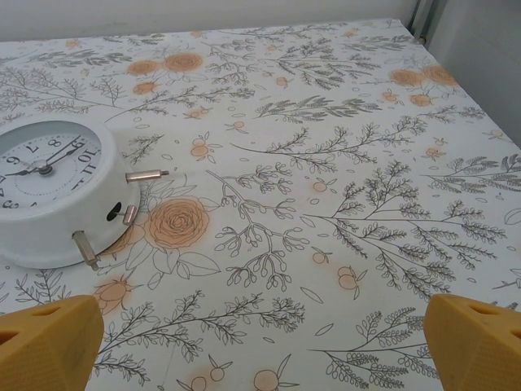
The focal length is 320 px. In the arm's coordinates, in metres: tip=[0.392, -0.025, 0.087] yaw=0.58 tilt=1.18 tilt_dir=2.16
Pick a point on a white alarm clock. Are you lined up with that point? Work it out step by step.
White alarm clock: at (49, 187)
Going straight down, the gripper lands at: (265, 372)
Offset right in the picture ≈ -0.114 m
Offset up in the picture ≈ 0.078 m
Picture right, in the arm's axes = (cos(yaw), sin(yaw)) = (cos(0.58), sin(0.58)) = (0.836, 0.548)
Picture up, in the arm's axes = (-sin(yaw), cos(yaw)) = (-0.548, 0.836)
Move = offset right × picture right + offset up × picture up = -0.114 × (0.836, 0.548) + 0.078 × (-0.548, 0.836) = (-0.138, 0.003) m
Goal = tip + move = (0.392, -0.025) + (-0.138, 0.003) = (0.254, -0.022) m
Distance to move = √((-0.138)² + 0.003²) = 0.138 m
Lined up (within 0.02 m)? 0.138 ≥ 0.02, so no
